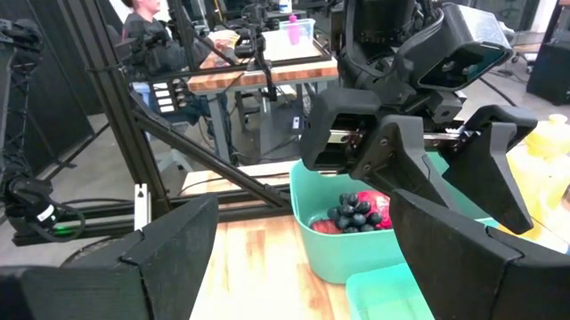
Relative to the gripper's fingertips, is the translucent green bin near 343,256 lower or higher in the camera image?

lower

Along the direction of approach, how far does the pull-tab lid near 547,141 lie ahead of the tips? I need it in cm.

24.7 cm

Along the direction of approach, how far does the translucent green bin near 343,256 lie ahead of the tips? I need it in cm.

19.4 cm

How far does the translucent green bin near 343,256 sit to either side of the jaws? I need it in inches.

right: 2.5 in

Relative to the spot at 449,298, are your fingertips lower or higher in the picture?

higher

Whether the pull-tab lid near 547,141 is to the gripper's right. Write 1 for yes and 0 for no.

1

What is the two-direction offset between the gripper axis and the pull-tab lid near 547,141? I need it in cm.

right: 32.0 cm / down: 5.0 cm

